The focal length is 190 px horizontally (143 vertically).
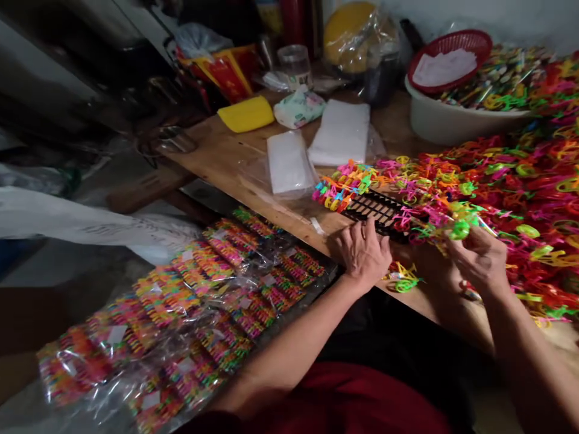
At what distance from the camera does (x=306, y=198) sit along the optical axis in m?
0.458

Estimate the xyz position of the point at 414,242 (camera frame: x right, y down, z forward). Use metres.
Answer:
(0.234, 0.064, 0.326)

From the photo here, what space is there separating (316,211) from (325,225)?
5.1 cm

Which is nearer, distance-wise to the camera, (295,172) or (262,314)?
(295,172)

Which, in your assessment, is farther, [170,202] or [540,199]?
[170,202]

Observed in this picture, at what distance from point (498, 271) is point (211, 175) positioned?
66.9cm

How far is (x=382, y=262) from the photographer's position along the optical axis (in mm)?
298

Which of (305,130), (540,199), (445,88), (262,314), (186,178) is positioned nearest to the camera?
(540,199)

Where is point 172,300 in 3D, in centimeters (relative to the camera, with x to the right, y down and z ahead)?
(-39.0, 38.1, 75.7)

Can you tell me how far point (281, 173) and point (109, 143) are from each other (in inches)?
77.11

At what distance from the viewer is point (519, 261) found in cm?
24.7

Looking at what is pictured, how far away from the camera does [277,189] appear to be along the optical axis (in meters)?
0.497

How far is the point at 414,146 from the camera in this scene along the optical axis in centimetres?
46.7

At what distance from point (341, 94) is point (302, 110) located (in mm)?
218

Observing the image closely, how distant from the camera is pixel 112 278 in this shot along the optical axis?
49.53 inches

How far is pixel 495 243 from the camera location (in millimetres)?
215

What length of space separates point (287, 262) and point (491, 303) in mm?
728

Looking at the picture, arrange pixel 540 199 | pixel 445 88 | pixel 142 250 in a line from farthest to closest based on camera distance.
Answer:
1. pixel 142 250
2. pixel 445 88
3. pixel 540 199

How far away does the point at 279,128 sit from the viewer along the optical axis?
645 mm

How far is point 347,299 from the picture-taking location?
28.9 centimetres

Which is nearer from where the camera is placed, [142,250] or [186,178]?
[186,178]

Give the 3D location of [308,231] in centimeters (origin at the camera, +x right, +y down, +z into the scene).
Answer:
(4.4, 4.2, 42.1)

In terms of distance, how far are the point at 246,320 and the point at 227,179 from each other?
2.362 ft
